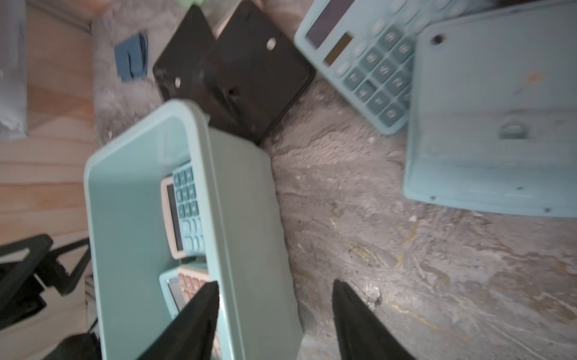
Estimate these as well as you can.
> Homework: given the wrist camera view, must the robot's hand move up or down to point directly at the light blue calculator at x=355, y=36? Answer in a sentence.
Camera frame says up.
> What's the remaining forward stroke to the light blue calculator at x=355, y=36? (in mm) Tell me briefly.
183 millimetres ahead.
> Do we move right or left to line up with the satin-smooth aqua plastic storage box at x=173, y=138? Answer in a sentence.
I'd say left.
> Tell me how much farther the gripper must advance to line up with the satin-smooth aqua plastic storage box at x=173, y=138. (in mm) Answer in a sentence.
It's 148 millimetres.
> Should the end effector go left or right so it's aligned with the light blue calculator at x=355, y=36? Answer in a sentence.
For the light blue calculator at x=355, y=36, it's right.
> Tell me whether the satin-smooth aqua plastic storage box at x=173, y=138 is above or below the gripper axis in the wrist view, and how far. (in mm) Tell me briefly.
Looks like 26 millimetres up.
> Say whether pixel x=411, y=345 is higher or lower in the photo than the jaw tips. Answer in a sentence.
In the photo, pixel x=411, y=345 appears lower than the jaw tips.
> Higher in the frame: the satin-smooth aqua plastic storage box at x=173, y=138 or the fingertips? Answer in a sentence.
The satin-smooth aqua plastic storage box at x=173, y=138 is higher in the frame.
